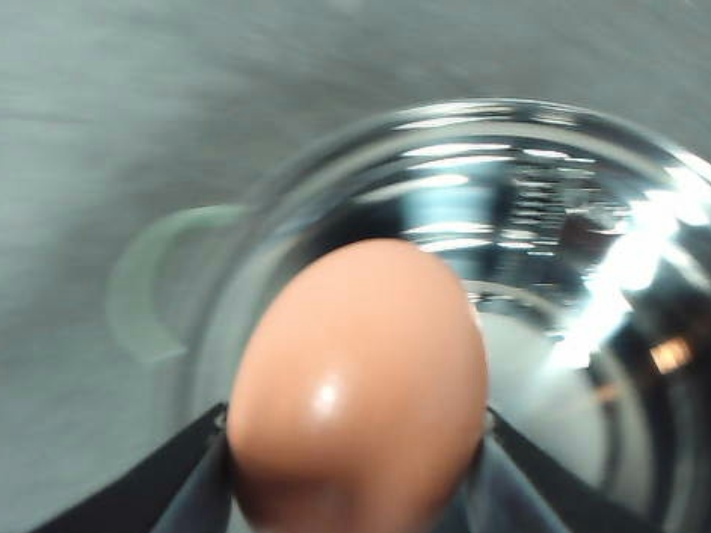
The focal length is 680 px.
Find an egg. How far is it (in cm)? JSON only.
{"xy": [355, 417], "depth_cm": 9.8}
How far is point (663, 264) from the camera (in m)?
0.281
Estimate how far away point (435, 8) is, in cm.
47.3
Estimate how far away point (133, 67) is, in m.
0.477
